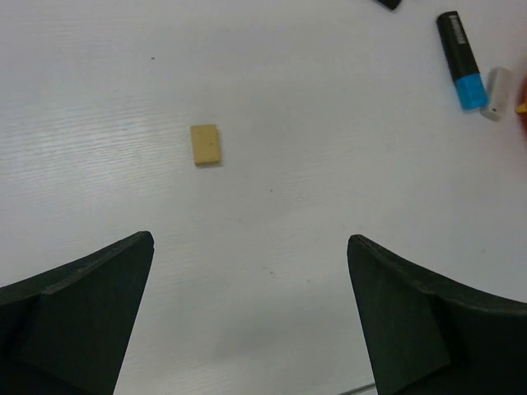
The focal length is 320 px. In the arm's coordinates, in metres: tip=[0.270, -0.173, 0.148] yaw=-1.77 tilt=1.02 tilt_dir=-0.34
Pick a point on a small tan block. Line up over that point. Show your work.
Small tan block: at (203, 135)
Where the gripper would land: (218, 239)
Offset right in the picture ≈ -0.016 m
Offset up in the picture ≈ 0.088 m
Picture right, in the arm's axes = (cos(yaw), sin(yaw)) = (cos(-1.77), sin(-1.77)) = (-0.198, -0.980)
Picture up, in the arm's axes = (-sin(yaw), cos(yaw)) = (0.980, -0.198)
Move = offset right × picture right + offset up × picture up = -0.016 × (-0.198, -0.980) + 0.088 × (0.980, -0.198) = (0.089, -0.002) m
New position = tip + move = (0.270, -0.173) + (0.089, -0.002) = (0.359, -0.175) m
Distance to move = √(0.089² + (-0.002)²) = 0.089 m
Lined up already (within 0.02 m)? 0.089 ≥ 0.02, so no
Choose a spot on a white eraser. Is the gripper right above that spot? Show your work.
White eraser: at (500, 78)
Where the gripper would land: (218, 239)
Offset right in the picture ≈ 0.293 m
Offset up in the picture ≈ 0.174 m
Picture right, in the arm's axes = (cos(yaw), sin(yaw)) = (cos(-1.77), sin(-1.77)) = (-0.198, -0.980)
Picture up, in the arm's axes = (-sin(yaw), cos(yaw)) = (0.980, -0.198)
Move = offset right × picture right + offset up × picture up = 0.293 × (-0.198, -0.980) + 0.174 × (0.980, -0.198) = (0.113, -0.322) m
New position = tip + move = (0.270, -0.173) + (0.113, -0.322) = (0.383, -0.495) m
Distance to move = √(0.113² + (-0.322)²) = 0.341 m
Lined up (within 0.02 m)? 0.341 ≥ 0.02, so no
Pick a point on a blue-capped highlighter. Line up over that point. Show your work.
Blue-capped highlighter: at (464, 69)
Where the gripper would land: (218, 239)
Offset right in the picture ≈ 0.246 m
Offset up in the picture ≈ 0.176 m
Picture right, in the arm's axes = (cos(yaw), sin(yaw)) = (cos(-1.77), sin(-1.77)) = (-0.198, -0.980)
Picture up, in the arm's axes = (-sin(yaw), cos(yaw)) = (0.980, -0.198)
Move = offset right × picture right + offset up × picture up = 0.246 × (-0.198, -0.980) + 0.176 × (0.980, -0.198) = (0.124, -0.276) m
New position = tip + move = (0.270, -0.173) + (0.124, -0.276) = (0.394, -0.449) m
Distance to move = √(0.124² + (-0.276)²) = 0.303 m
Lined up already (within 0.02 m)? 0.303 ≥ 0.02, so no
